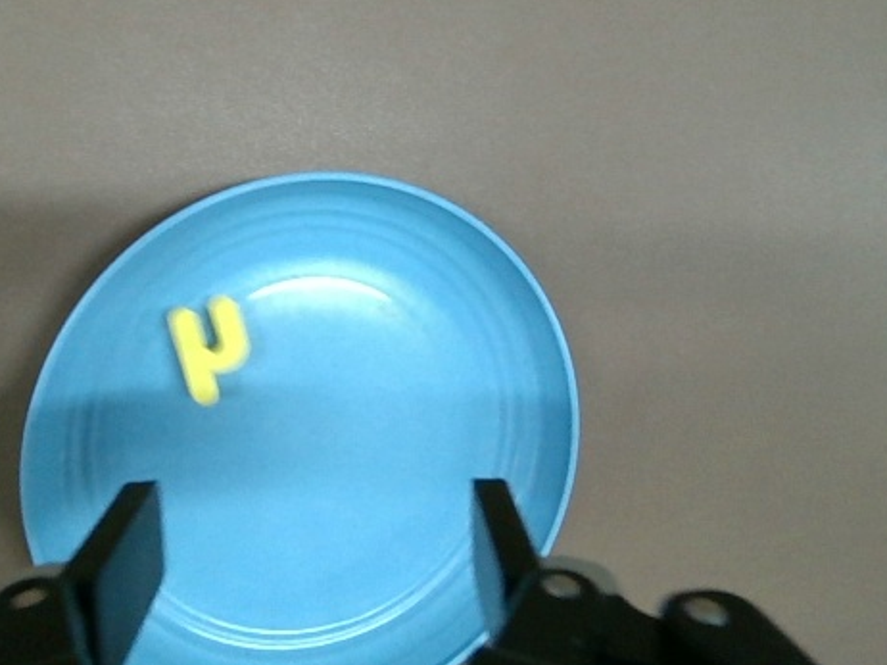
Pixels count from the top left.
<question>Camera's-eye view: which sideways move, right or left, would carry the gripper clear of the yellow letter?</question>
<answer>right</answer>
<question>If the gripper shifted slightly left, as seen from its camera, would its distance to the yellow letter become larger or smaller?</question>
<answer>smaller</answer>
